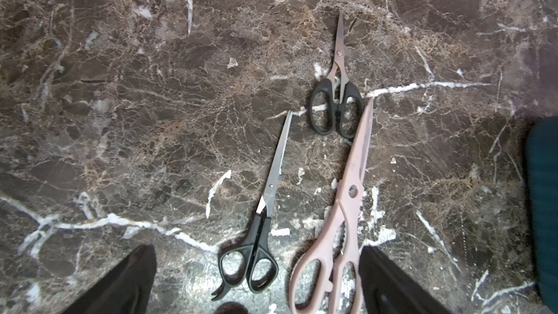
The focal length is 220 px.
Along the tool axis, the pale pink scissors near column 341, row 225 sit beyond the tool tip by 3.5 in.
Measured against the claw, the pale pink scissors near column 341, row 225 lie right.
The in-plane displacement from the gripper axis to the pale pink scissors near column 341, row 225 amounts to 3.2 in to the right and 3.3 in down.
